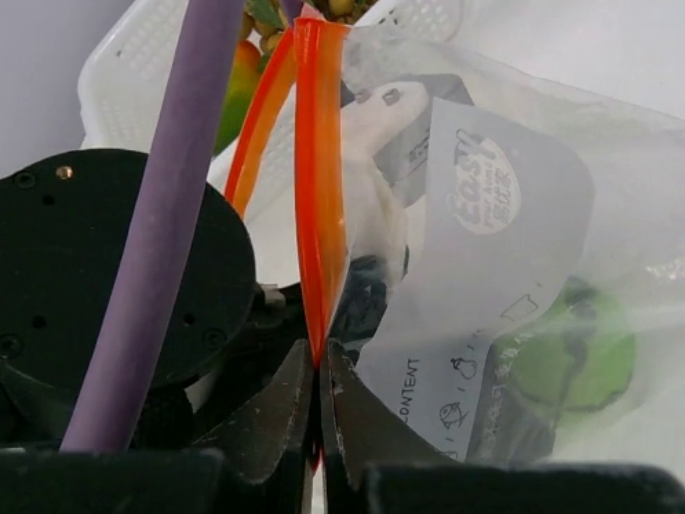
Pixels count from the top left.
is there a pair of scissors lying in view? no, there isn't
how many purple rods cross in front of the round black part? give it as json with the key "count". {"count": 1}
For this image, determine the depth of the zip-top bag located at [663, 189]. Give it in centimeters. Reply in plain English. In this image, the depth of the zip-top bag located at [663, 189] is roughly 33.5 centimeters.
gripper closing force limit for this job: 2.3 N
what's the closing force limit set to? 2.3 N
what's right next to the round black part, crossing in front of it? a long purple stick-like thing
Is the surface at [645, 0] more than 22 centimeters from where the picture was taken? Yes
